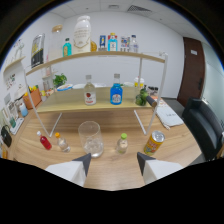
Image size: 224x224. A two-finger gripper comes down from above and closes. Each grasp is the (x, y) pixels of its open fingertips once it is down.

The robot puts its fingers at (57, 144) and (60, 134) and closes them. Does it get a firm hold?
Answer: Yes

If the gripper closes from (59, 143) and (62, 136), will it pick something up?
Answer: Yes

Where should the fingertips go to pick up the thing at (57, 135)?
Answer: [[58, 143], [61, 136]]

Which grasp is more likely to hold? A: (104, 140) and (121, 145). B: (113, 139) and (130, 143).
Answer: B

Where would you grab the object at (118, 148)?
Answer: [[114, 140], [130, 142]]

